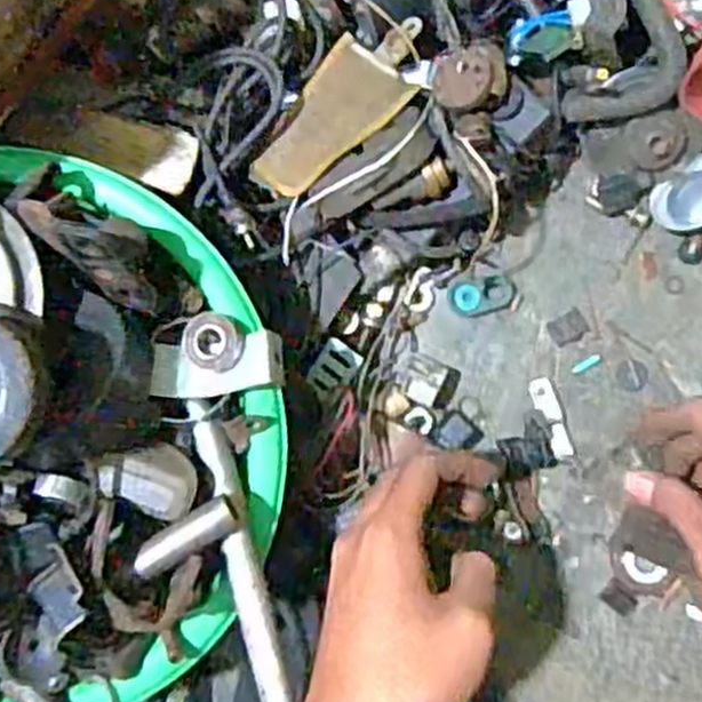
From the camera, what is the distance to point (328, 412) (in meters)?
0.508

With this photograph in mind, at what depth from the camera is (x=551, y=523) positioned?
520mm

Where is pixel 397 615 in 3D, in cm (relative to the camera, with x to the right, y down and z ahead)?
(2.0, 11.1, 40.3)

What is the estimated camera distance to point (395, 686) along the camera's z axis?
0.392 m

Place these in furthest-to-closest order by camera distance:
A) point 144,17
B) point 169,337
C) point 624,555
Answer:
point 624,555
point 144,17
point 169,337

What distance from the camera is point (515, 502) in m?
0.522

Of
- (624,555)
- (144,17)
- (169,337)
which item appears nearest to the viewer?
(169,337)

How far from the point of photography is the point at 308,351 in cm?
50.7

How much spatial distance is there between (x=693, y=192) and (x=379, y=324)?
19.3 cm

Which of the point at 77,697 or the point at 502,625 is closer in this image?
the point at 77,697

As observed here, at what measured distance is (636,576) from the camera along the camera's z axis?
514 millimetres

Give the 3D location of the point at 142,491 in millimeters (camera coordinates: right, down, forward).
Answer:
(-93, 61, 412)

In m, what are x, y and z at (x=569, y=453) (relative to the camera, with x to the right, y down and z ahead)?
(0.124, 0.056, 0.519)

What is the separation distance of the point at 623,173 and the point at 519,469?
0.587 feet

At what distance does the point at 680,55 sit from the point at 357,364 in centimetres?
24.0

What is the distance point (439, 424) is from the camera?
52.5cm

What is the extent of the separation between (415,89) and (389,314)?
5.17 inches

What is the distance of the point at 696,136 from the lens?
0.483 metres

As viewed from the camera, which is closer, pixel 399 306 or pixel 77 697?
pixel 77 697

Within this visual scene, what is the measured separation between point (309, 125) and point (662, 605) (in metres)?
0.327

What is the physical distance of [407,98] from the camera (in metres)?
0.461

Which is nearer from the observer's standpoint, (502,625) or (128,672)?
(128,672)

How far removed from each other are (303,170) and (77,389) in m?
0.162
